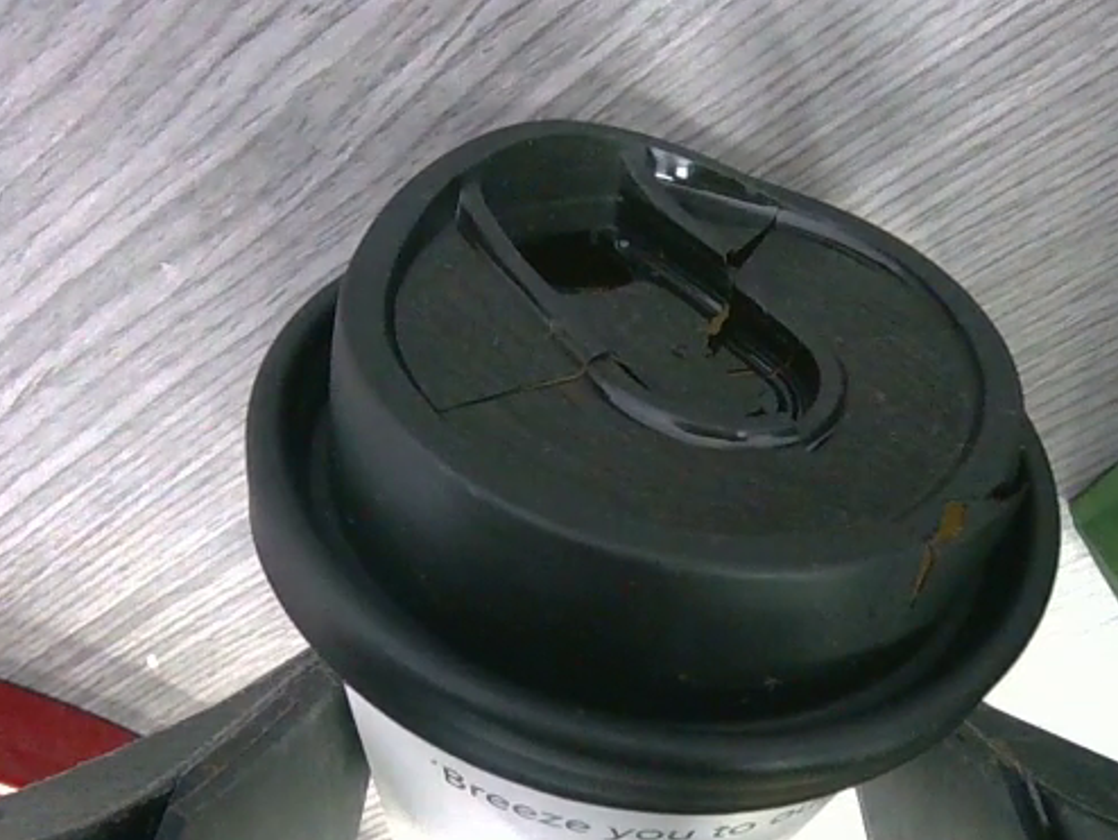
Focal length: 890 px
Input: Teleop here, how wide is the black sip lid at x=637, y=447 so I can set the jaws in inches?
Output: 3.2 in
